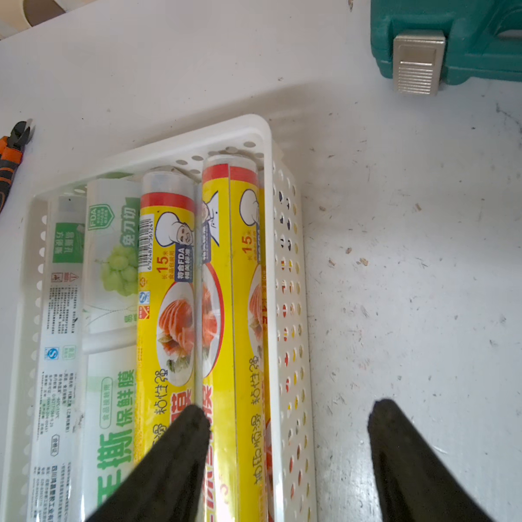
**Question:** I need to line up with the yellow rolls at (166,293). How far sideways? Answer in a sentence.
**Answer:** Measured left/right from the fingertips, the yellow rolls at (166,293) sits 8.5cm to the left.

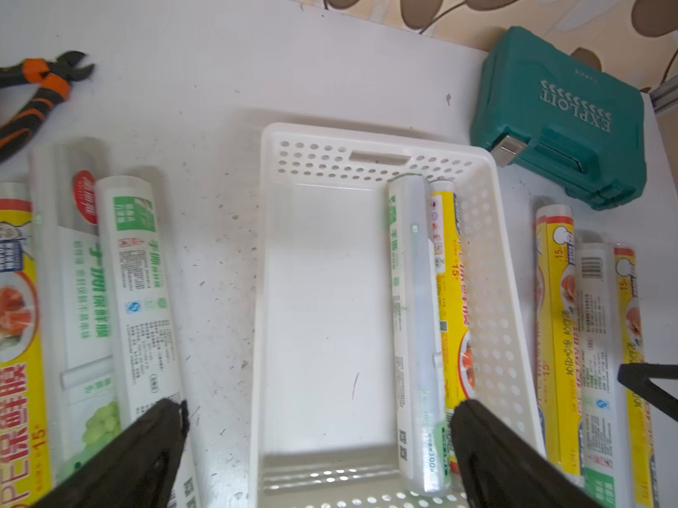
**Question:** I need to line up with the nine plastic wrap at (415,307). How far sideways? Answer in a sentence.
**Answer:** Measured left/right from the fingertips, the nine plastic wrap at (415,307) sits 10.0cm to the right.

